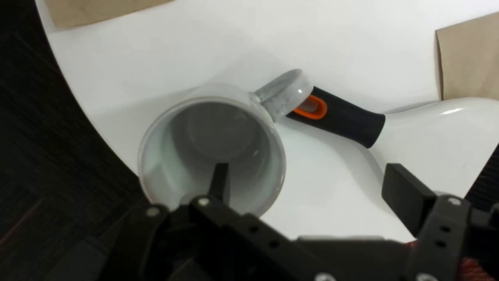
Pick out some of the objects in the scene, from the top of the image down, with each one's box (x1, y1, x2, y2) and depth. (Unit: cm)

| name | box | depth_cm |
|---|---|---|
| brown paper | [437, 12, 499, 100] | 29.6 |
| white mug | [138, 69, 313, 216] | 23.2 |

